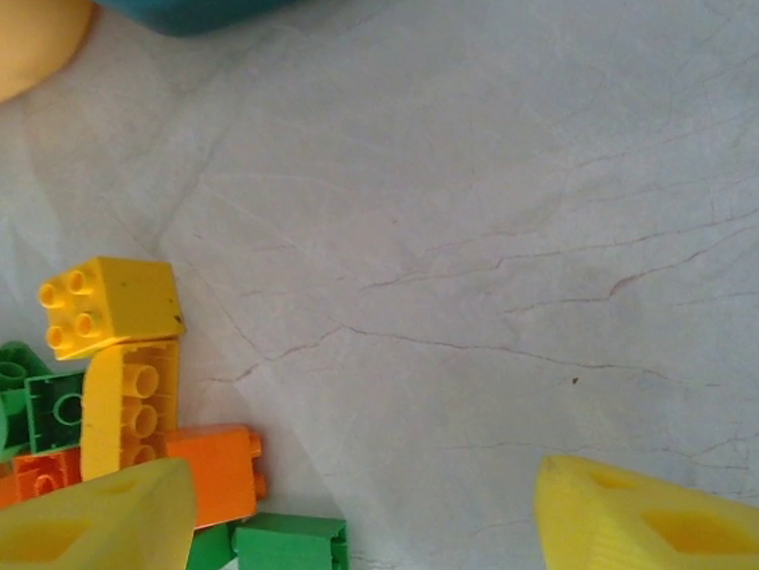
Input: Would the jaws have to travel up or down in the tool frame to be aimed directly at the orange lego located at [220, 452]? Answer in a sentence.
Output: To aim directly at the orange lego located at [220, 452], the end effector must shift, in its own frame, down.
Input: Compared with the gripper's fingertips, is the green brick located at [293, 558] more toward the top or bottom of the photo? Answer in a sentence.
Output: The green brick located at [293, 558] is nearer the bottom of the photo than the gripper's fingertips.
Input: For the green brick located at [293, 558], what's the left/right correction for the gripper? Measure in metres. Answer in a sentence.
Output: Relative to the jaws, the side-to-side position of the green brick located at [293, 558] is 0.023 metres to the left.
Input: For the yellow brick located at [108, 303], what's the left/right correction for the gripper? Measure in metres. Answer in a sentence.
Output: Relative to the jaws, the side-to-side position of the yellow brick located at [108, 303] is 0.091 metres to the left.
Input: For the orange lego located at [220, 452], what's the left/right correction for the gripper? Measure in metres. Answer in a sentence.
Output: Relative to the jaws, the side-to-side position of the orange lego located at [220, 452] is 0.050 metres to the left.
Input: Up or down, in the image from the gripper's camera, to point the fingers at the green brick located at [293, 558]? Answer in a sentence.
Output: Pointing the TCP at the green brick located at [293, 558] means moving it in the image down.
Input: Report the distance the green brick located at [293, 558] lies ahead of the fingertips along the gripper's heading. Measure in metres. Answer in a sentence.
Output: Counting only the direction the gripper points, the green brick located at [293, 558] is ahead of the jaw tips by 0.054 metres.
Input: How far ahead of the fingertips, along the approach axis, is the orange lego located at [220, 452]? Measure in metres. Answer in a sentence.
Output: The approach depth from the fingertips to the orange lego located at [220, 452] is about 0.075 metres.
